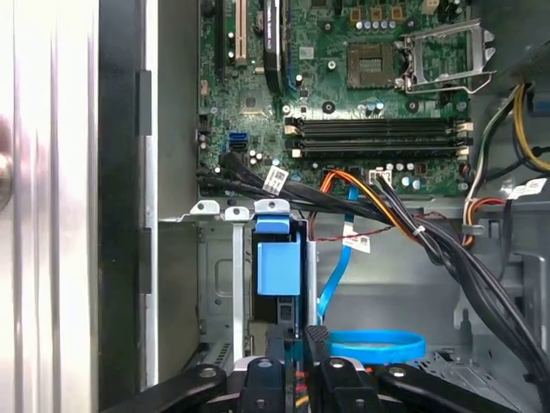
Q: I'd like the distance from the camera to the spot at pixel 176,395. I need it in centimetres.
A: approx. 9.4 centimetres
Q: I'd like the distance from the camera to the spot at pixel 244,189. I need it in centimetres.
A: approx. 26.1 centimetres
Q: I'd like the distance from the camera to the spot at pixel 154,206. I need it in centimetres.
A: approx. 16.7 centimetres
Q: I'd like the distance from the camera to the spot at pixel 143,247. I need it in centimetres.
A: approx. 16.4 centimetres
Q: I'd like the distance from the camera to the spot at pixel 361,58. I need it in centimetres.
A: approx. 31.2 centimetres
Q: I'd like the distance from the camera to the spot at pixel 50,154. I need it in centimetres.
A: approx. 35.0 centimetres
